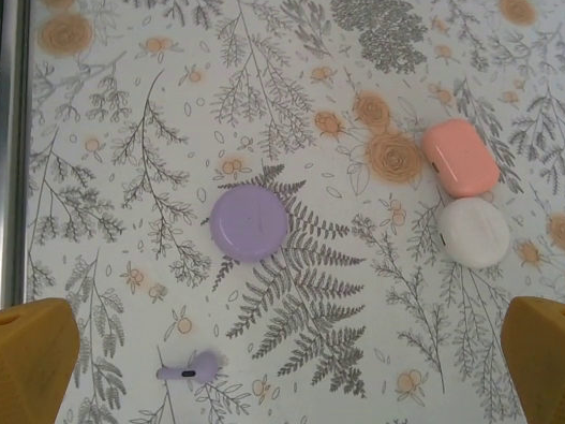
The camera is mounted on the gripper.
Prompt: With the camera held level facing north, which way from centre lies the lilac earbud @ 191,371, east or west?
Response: west

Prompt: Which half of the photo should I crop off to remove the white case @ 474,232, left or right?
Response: right

